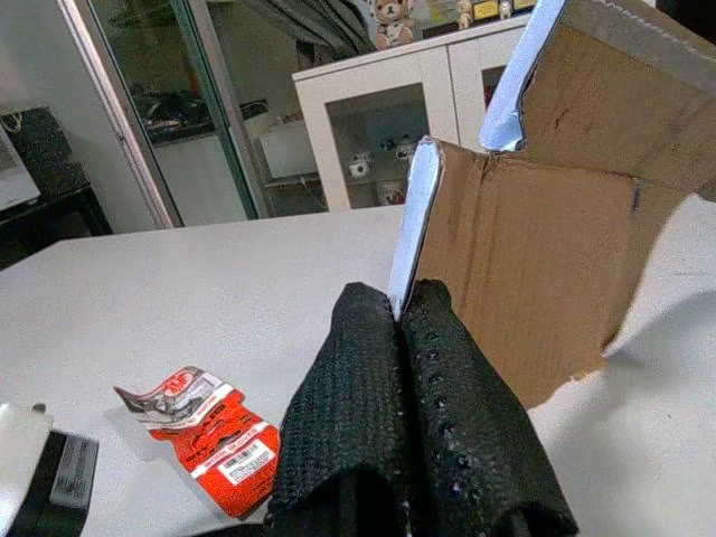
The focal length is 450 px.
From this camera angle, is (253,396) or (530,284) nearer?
(530,284)

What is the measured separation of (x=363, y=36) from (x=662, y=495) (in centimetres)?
124.8

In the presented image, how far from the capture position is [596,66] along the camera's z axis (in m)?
0.13

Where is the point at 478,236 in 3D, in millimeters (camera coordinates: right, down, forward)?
(35, -7, 129)

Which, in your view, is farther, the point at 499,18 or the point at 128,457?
the point at 499,18

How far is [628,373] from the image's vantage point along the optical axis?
0.26m

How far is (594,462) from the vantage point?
0.704 ft

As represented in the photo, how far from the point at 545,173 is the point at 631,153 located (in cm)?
6.2

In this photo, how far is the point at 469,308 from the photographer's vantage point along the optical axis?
13.7 centimetres

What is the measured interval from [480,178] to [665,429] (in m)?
0.19

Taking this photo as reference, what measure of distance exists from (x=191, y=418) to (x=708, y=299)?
355 millimetres

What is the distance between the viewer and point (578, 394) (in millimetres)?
252

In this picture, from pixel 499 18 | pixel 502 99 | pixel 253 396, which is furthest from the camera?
pixel 499 18

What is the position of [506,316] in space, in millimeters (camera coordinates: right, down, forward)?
(51, 18, 153)

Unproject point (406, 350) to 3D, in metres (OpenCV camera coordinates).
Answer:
(0.009, 0.015, 0.079)

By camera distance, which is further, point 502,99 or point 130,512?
point 130,512

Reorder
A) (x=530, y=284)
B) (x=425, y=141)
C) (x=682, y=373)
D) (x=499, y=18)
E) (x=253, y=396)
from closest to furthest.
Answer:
(x=425, y=141), (x=530, y=284), (x=682, y=373), (x=253, y=396), (x=499, y=18)

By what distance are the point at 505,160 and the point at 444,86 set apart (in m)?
0.84

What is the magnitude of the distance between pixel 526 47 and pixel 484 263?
0.195 ft

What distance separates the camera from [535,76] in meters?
0.11

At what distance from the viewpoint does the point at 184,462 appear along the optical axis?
27.6 centimetres

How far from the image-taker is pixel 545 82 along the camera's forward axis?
0.12 m

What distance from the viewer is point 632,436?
22.1 cm
